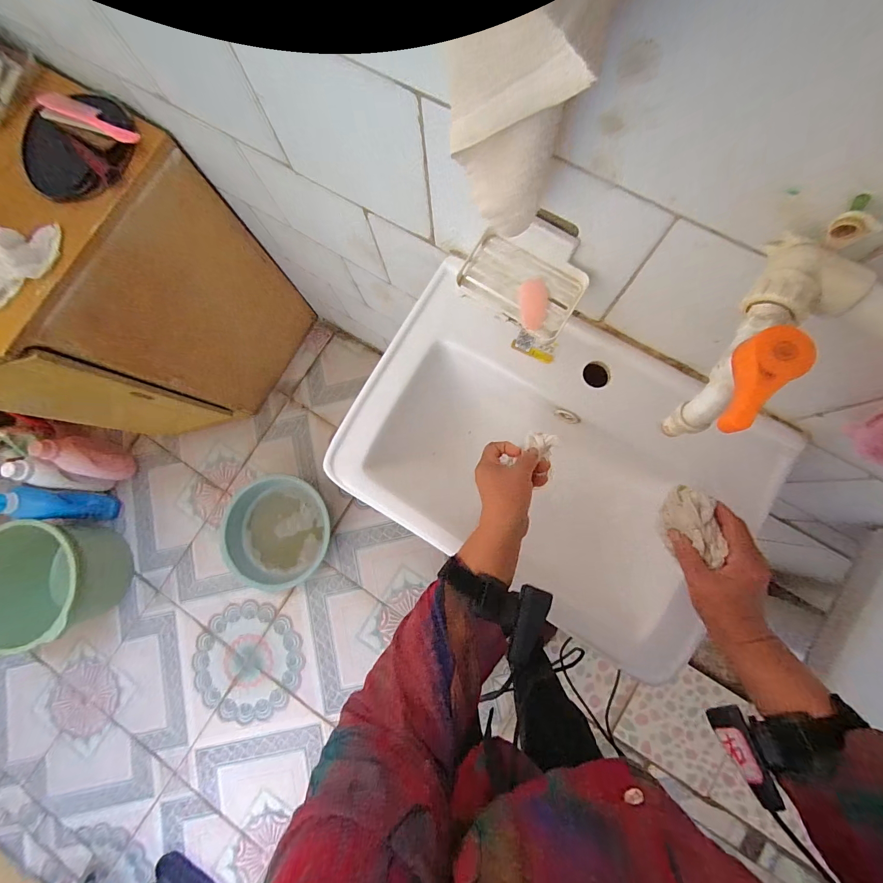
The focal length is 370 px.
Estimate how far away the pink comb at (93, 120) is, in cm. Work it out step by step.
Endpoints: (35, 101), (140, 135)
Real size ≈ 19.7 cm
Size in the image = √((140 − 35)² + (135 − 101)²) = 110 px
Depth = focal length × real size ÷ size in the image = 370 × 19.7 ÷ 110 = 66.3 cm
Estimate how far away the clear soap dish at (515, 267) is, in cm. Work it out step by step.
Endpoints: (477, 242), (576, 308)
Real size ≈ 12.7 cm
Size in the image = √((576 − 477)² + (308 − 242)²) = 119 px
Depth = focal length × real size ÷ size in the image = 370 × 12.7 ÷ 119 = 39.5 cm
